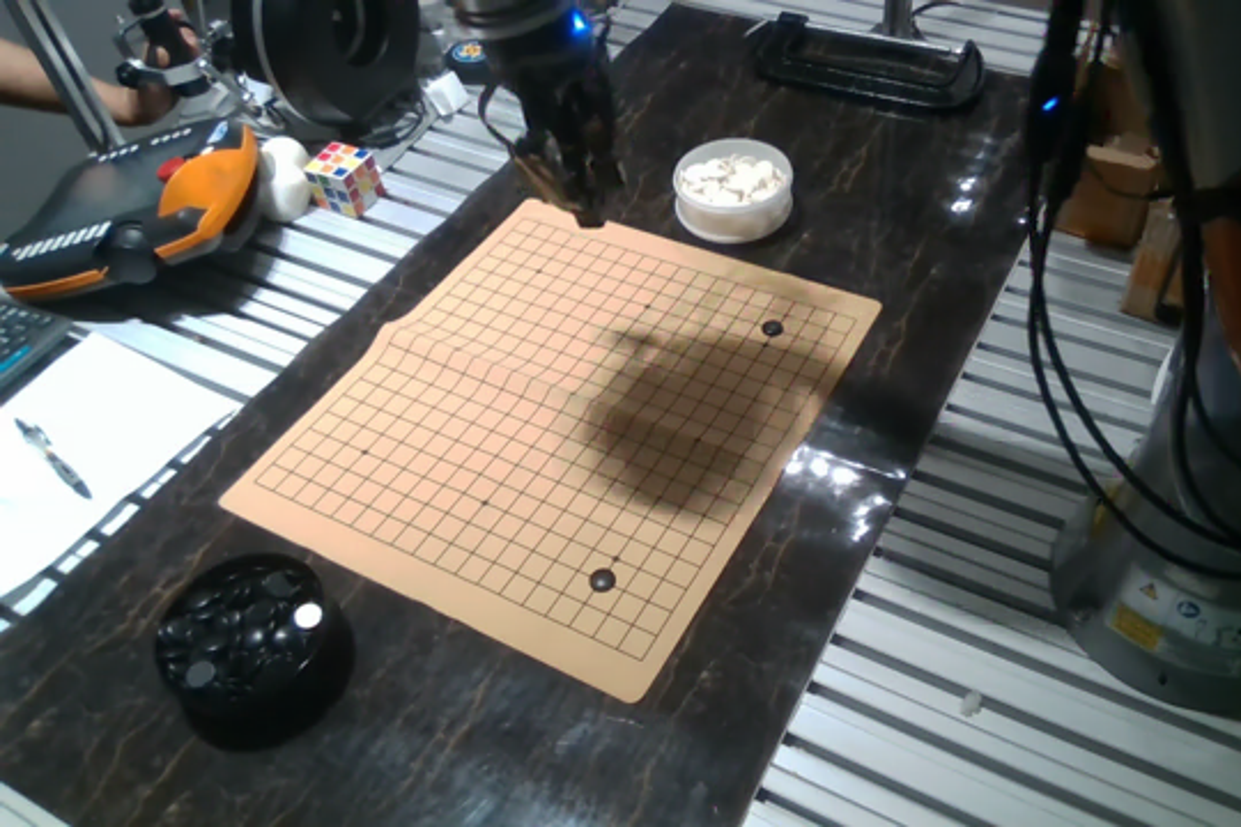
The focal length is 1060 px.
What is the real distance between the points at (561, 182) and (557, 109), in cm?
5.1
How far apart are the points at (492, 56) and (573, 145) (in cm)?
8.4
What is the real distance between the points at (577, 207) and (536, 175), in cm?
5.5
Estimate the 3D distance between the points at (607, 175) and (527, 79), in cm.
14.5
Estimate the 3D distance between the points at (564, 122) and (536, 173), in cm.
4.3
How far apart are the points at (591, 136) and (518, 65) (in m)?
0.12
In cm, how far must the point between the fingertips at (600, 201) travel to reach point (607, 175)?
2.6
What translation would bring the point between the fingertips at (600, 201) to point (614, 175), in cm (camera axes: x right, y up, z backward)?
1.0, 2.2, -0.9
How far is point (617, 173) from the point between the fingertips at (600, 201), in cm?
2.7
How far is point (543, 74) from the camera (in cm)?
71.8
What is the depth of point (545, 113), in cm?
73.8
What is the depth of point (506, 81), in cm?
72.9
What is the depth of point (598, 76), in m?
0.81
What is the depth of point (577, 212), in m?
0.81
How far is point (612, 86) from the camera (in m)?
0.82
